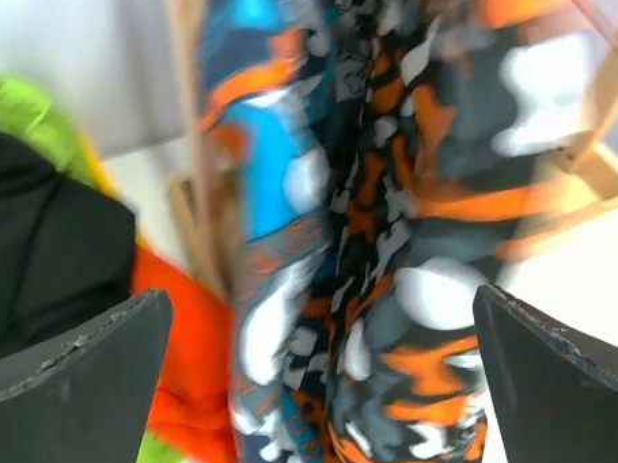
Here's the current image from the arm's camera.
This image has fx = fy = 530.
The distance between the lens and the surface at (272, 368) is 0.294 m.
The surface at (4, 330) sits 0.383 m from the camera.
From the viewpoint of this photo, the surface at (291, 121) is 0.227 m away.
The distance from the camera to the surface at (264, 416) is 0.319 m.
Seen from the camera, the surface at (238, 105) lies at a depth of 0.224 m.
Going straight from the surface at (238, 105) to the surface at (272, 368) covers 0.147 m.
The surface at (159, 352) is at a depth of 0.142 m.
